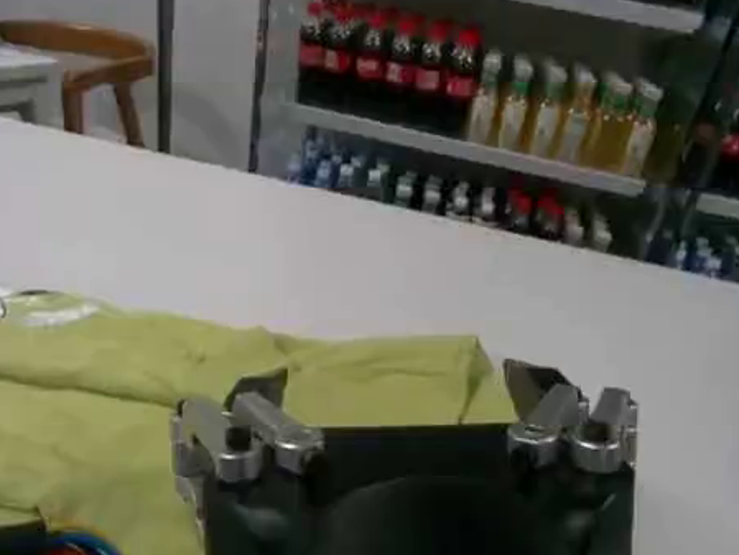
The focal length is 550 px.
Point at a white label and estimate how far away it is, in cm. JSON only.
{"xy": [641, 137], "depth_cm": 123.7}
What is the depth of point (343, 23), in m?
1.284
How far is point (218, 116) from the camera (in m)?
2.014
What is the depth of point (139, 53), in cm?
162.9
